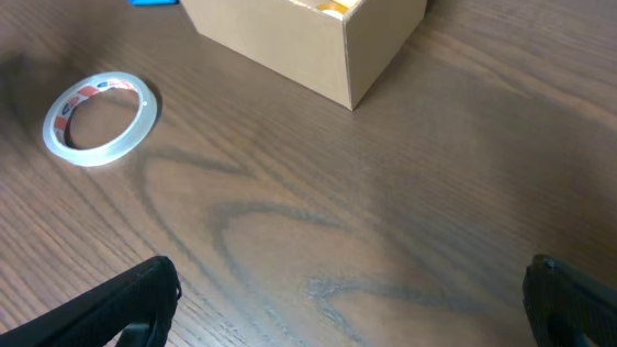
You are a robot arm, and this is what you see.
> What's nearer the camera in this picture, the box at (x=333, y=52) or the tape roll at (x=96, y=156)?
The box
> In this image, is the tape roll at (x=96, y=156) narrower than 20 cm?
Yes
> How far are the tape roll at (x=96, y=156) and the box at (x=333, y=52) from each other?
Approximately 21.9 cm
